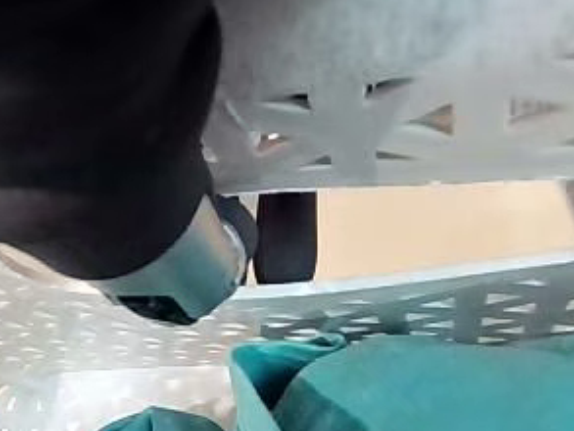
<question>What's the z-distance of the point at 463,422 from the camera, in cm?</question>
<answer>12.8 cm</answer>
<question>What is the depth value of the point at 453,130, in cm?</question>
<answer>7.8 cm</answer>
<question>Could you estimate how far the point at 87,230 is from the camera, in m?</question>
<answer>0.070 m</answer>
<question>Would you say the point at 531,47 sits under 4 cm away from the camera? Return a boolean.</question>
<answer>false</answer>
